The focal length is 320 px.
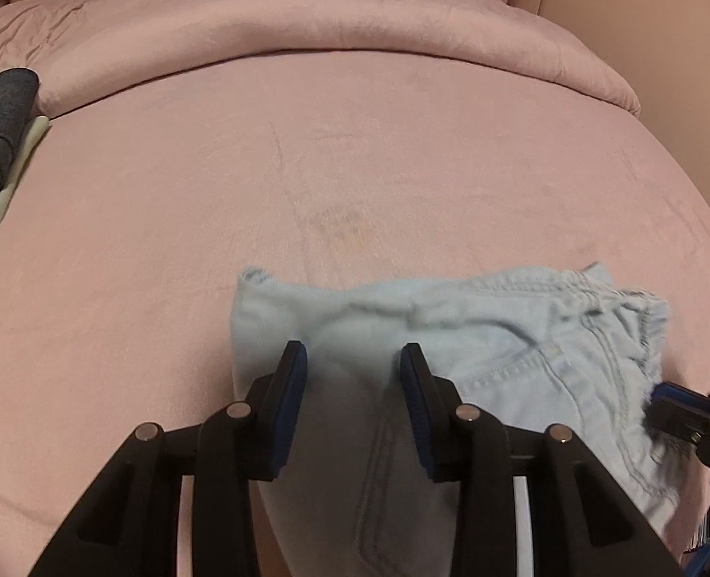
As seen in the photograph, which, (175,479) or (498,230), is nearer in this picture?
(175,479)

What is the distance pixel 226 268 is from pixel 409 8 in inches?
16.51

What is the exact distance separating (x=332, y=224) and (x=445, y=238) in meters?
0.07

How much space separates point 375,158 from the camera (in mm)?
221

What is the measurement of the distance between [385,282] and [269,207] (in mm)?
98

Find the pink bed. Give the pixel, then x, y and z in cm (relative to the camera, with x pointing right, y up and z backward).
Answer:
(305, 166), at (-3.4, 8.4, -20.8)

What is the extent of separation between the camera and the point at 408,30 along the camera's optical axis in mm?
314

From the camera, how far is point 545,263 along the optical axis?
0.611 feet

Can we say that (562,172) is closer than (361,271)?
No

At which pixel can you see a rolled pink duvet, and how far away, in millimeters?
[305, 22], 283 millimeters

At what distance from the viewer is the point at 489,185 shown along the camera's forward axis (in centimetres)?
22.1

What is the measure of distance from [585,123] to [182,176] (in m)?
0.53

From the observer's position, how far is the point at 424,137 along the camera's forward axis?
24.3 cm

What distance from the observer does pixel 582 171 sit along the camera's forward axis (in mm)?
263

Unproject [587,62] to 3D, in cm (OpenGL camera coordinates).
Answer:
(48.3, 45.5, -38.9)

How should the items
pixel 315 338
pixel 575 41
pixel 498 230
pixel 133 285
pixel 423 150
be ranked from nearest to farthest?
pixel 315 338, pixel 133 285, pixel 498 230, pixel 423 150, pixel 575 41

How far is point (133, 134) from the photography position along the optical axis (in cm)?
22.0

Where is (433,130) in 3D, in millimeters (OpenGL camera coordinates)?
(70, 139, -251)

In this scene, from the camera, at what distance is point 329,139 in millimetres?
228
